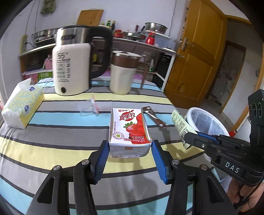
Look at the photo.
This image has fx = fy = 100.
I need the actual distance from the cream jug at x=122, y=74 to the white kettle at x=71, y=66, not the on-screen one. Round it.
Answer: about 0.16 m
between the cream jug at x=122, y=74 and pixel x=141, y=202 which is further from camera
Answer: the cream jug at x=122, y=74
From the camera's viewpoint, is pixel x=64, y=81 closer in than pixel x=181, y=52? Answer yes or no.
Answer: yes
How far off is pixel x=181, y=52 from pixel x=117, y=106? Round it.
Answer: about 1.14 m
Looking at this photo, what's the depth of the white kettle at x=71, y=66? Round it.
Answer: about 0.23 m
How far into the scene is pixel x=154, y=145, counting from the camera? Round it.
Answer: about 0.11 m
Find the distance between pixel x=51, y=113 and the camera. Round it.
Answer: about 0.20 m
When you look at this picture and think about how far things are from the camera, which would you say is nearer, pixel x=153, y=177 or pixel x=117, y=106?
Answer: pixel x=153, y=177
